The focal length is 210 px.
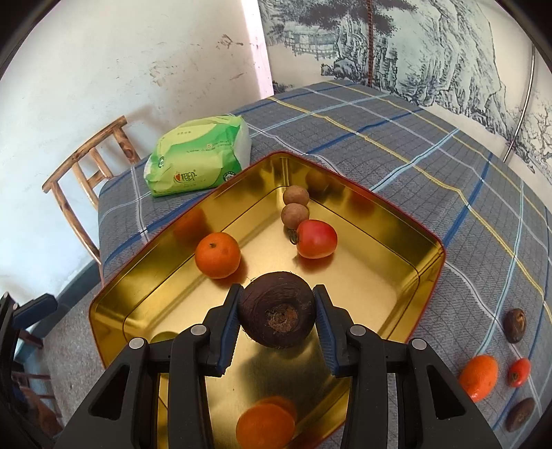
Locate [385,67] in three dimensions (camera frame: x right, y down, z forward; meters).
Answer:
(0.332, -0.506, 0.431)

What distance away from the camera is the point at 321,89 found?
437 mm

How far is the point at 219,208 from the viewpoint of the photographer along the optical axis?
18.5 centimetres

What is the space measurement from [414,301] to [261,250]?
0.136 m

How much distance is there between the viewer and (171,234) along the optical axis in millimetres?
159

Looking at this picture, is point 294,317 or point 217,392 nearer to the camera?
point 294,317

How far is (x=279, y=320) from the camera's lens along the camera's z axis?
0.099 metres

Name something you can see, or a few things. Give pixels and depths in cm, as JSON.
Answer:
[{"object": "orange", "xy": [217, 255], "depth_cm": 15.8}, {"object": "red fruit", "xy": [316, 238], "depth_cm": 16.0}, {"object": "red tin", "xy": [428, 273], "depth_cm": 13.1}, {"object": "dark brown round fruit", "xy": [278, 311], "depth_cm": 9.9}]

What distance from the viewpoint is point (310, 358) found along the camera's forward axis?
0.134m

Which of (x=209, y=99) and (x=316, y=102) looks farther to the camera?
(x=209, y=99)

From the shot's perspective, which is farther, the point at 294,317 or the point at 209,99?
the point at 209,99

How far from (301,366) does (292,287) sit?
7.5 cm

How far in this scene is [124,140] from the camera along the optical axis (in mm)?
533

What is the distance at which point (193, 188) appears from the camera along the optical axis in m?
0.236

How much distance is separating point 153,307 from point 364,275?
192 millimetres

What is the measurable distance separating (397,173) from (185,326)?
0.286 meters

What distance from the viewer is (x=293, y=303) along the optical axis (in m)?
0.101

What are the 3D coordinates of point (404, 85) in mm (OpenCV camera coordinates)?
(383, -444, 431)
